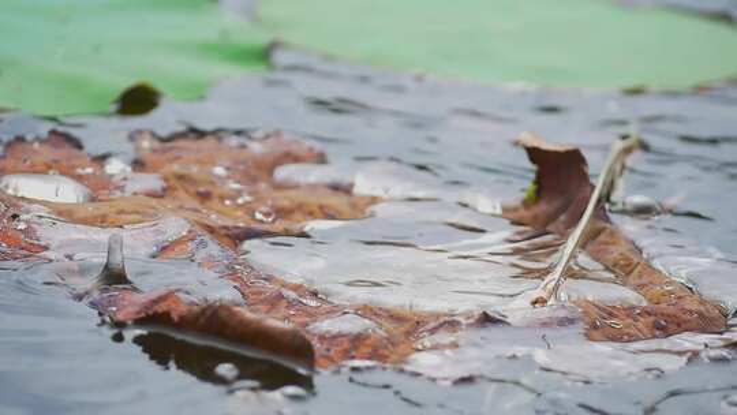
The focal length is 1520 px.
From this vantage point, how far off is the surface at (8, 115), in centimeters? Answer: 72.7
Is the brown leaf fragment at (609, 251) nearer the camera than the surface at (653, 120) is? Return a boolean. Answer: true
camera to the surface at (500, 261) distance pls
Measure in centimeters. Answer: 59.9
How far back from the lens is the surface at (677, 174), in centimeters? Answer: 75.5
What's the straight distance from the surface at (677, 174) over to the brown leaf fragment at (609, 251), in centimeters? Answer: 15.0
